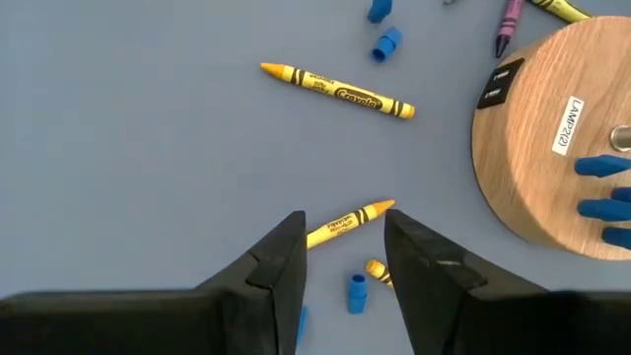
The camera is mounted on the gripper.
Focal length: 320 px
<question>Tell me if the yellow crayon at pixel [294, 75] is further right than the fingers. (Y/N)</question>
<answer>N.</answer>
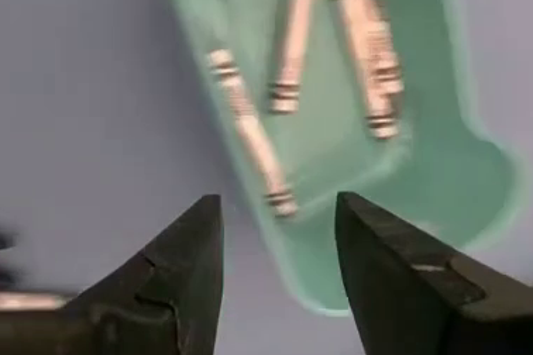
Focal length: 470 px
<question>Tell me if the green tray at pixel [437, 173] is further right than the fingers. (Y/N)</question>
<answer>Y.</answer>
